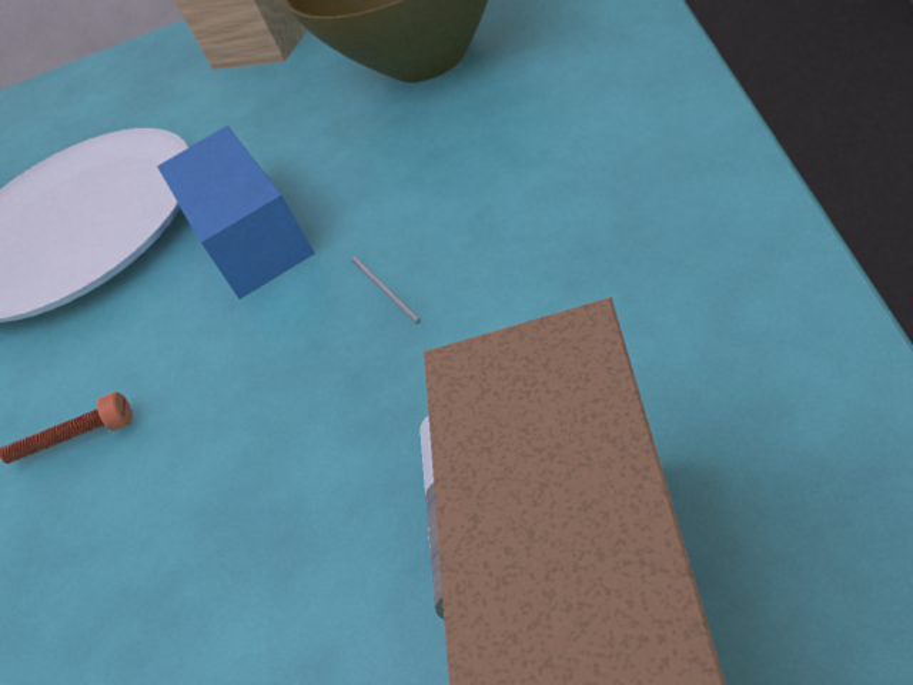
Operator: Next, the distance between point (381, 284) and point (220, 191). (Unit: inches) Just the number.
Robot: 4
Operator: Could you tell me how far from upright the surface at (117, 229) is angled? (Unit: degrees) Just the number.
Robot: 90
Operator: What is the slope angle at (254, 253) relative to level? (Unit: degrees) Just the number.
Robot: 90
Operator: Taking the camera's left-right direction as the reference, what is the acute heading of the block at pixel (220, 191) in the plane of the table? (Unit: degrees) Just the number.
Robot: 61
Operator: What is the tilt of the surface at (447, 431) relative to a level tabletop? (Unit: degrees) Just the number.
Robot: 0
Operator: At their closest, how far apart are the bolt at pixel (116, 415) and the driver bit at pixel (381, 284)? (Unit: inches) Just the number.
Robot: 4
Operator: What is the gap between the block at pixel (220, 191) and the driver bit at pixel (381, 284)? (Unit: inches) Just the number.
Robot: 1
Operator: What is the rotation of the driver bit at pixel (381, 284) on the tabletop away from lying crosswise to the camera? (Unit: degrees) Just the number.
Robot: 57
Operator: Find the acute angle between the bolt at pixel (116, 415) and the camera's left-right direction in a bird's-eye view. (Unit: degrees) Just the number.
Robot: 12
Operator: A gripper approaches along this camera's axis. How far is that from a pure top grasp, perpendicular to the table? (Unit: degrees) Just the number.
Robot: 47
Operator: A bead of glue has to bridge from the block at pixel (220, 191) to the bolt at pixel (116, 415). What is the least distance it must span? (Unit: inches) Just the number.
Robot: 3
